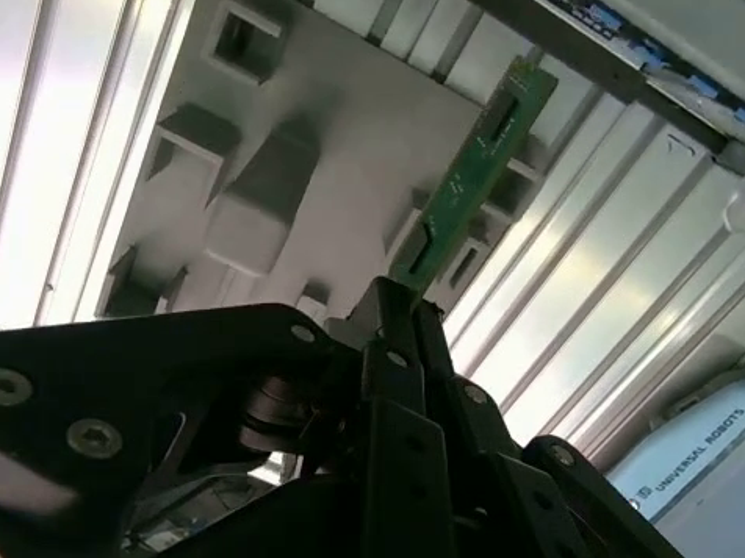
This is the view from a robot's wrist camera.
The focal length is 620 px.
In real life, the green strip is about 64 millimetres long.
